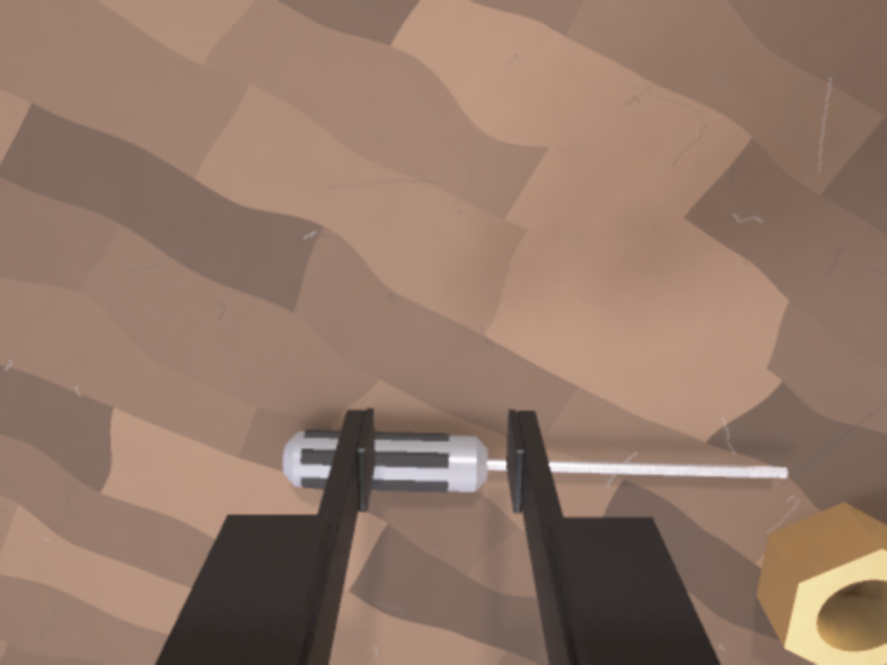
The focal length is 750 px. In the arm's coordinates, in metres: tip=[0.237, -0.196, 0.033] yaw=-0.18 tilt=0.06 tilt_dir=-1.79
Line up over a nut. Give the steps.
Nut: pixel (816, 572)
Spot straight below the gripper: (442, 345)
Gap right in the picture ≈ 0.098 m
Gap up in the picture ≈ -0.054 m
Picture right, in the arm's axes = (cos(yaw), sin(yaw)) = (cos(-0.18), sin(-0.18)) = (0.984, -0.179)
Picture up, in the arm's axes = (-sin(yaw), cos(yaw)) = (0.179, 0.984)
Move = gap right · picture right + gap up · picture up = 0.098 · (0.984, -0.179) + (-0.054) · (0.179, 0.984) = (0.087, -0.071) m
Goal = tip + move = (0.237, -0.196) + (0.087, -0.071) = (0.324, -0.267) m
Length of the move = √(0.087² + (-0.071)²) = 0.112 m
Already lined up (within 0.02 m)? 0.112 ≥ 0.02, so no
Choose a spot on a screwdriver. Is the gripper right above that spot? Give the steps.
Screwdriver: pixel (458, 463)
Spot straight below the gripper: (442, 345)
Gap right in the picture ≈ 0.005 m
Gap up in the picture ≈ -0.026 m
Picture right, in the arm's axes = (cos(yaw), sin(yaw)) = (cos(-0.18), sin(-0.18)) = (0.984, -0.179)
Picture up, in the arm's axes = (-sin(yaw), cos(yaw)) = (0.179, 0.984)
Move = gap right · picture right + gap up · picture up = 0.005 · (0.984, -0.179) + (-0.026) · (0.179, 0.984) = (0.000, -0.026) m
Goal = tip + move = (0.237, -0.196) + (0.000, -0.026) = (0.237, -0.222) m
Length of the move = √(0.000² + (-0.026)²) = 0.026 m
Lined up (within 0.02 m)? 0.026 ≥ 0.02, so no
